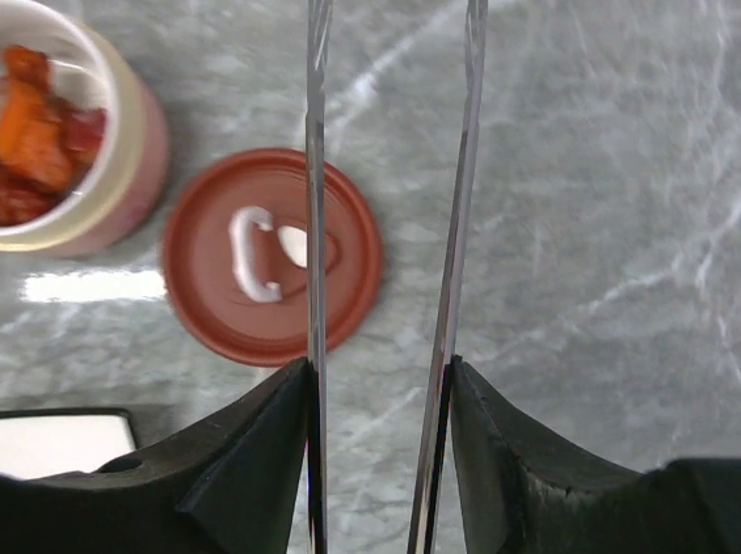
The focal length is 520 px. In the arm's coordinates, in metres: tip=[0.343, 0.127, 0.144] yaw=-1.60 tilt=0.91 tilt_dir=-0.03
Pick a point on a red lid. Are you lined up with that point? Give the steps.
Red lid: pixel (251, 332)
Spot straight below the gripper: (389, 352)
Offset right in the image ≈ -0.071 m
Offset up in the image ≈ 0.011 m
Image right, in the arm's axes = (cos(yaw), sin(yaw)) = (cos(-1.60), sin(-1.60)) = (-0.029, -1.000)
Image up, in the arm's axes = (-sin(yaw), cos(yaw)) = (1.000, -0.029)
Move = offset right × image right + offset up × image up = -0.071 × (-0.029, -1.000) + 0.011 × (1.000, -0.029) = (0.013, 0.071) m
Goal = tip + move = (0.343, 0.127) + (0.013, 0.071) = (0.356, 0.198) m
Distance to move = √(0.013² + 0.071²) = 0.072 m
Lined up (within 0.02 m)? 0.072 ≥ 0.02, so no
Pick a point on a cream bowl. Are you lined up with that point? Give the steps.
Cream bowl: pixel (117, 193)
Spot straight below the gripper: (389, 352)
Offset right in the image ≈ -0.125 m
Offset up in the image ≈ 0.075 m
Image right, in the arm's axes = (cos(yaw), sin(yaw)) = (cos(-1.60), sin(-1.60)) = (-0.029, -1.000)
Image up, in the arm's axes = (-sin(yaw), cos(yaw)) = (1.000, -0.029)
Move = offset right × image right + offset up × image up = -0.125 × (-0.029, -1.000) + 0.075 × (1.000, -0.029) = (0.079, 0.123) m
Goal = tip + move = (0.343, 0.127) + (0.079, 0.123) = (0.422, 0.250) m
Distance to move = √(0.079² + 0.123²) = 0.146 m
Lined up (within 0.02 m)? 0.146 ≥ 0.02, so no
